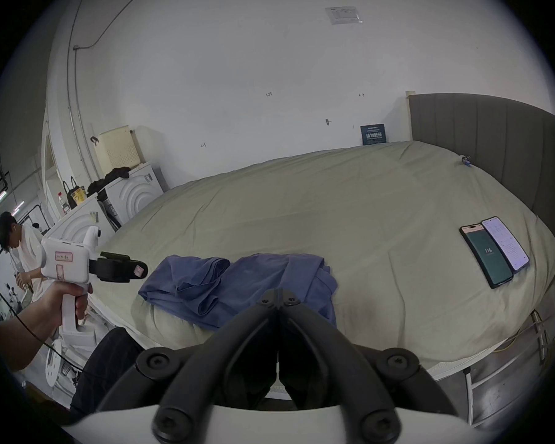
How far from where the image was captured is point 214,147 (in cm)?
126.8

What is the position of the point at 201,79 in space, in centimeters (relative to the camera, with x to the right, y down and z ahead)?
(-58.3, -108.1, 95.1)

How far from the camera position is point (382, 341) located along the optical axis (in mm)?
170

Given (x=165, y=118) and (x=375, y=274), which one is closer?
(x=375, y=274)

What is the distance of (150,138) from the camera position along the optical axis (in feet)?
4.252

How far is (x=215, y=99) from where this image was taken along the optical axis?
104.3 cm

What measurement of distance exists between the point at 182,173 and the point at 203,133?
0.458m

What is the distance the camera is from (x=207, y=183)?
1.087 metres

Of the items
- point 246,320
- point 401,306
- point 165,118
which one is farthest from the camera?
point 165,118

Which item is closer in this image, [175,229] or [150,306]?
[150,306]

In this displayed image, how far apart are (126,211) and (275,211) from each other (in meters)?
1.318

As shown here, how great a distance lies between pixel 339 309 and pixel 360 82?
4.159ft

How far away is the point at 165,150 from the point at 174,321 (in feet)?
5.372

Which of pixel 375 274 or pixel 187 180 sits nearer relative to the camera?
pixel 375 274

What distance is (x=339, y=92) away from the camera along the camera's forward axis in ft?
2.907

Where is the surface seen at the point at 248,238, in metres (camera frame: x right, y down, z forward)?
(-0.073, 0.041, 0.440)

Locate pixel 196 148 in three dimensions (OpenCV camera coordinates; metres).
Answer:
(-0.685, -0.621, 1.295)

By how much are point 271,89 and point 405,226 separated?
1151 mm

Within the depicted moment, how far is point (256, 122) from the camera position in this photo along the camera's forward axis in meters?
1.105

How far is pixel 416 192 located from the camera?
387mm

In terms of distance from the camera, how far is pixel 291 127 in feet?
3.569

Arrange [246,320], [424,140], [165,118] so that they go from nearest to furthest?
[246,320] < [424,140] < [165,118]

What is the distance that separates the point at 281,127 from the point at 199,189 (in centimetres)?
69.7
